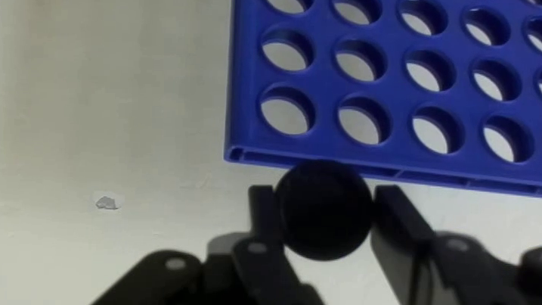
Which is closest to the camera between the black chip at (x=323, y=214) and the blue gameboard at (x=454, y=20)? The black chip, I think.
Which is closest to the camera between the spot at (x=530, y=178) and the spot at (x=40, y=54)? The spot at (x=530, y=178), I think.
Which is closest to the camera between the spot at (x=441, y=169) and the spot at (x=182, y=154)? The spot at (x=441, y=169), I think.
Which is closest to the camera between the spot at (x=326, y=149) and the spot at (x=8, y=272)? The spot at (x=326, y=149), I think.
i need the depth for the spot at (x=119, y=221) 14 inches, roughly.
